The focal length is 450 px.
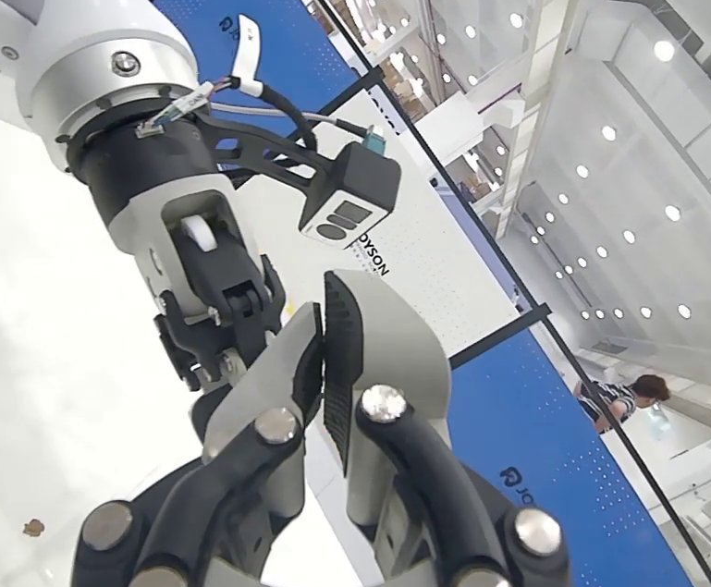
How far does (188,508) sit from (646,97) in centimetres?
431.5

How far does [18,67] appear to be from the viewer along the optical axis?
180mm

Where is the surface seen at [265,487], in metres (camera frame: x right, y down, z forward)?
(-0.015, 0.032, 0.076)

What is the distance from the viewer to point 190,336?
0.180 m

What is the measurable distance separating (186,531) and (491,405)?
1.468 m

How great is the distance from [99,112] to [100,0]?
1.85 inches

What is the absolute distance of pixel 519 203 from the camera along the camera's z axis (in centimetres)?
547.3

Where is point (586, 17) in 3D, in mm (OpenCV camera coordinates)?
(1796, -2143, 3330)

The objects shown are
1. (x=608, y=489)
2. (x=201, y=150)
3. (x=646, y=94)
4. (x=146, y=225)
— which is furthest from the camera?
(x=646, y=94)

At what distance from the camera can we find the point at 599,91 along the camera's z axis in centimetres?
377.6

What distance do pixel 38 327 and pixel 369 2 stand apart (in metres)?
5.767

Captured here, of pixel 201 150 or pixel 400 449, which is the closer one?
pixel 400 449

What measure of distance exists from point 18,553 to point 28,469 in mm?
54

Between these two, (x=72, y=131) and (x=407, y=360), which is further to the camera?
(x=72, y=131)

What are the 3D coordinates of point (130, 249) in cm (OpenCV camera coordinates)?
(-10.0, -2.0, 19.6)

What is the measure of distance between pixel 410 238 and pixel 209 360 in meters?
1.392

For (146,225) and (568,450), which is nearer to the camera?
(146,225)

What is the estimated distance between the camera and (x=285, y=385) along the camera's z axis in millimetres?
96

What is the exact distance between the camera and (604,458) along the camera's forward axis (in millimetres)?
1351

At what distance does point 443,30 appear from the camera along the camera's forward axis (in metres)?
5.016

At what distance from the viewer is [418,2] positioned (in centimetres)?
478.7

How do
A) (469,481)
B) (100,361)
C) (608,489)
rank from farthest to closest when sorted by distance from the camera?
(608,489) → (100,361) → (469,481)

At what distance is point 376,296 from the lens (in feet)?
0.337
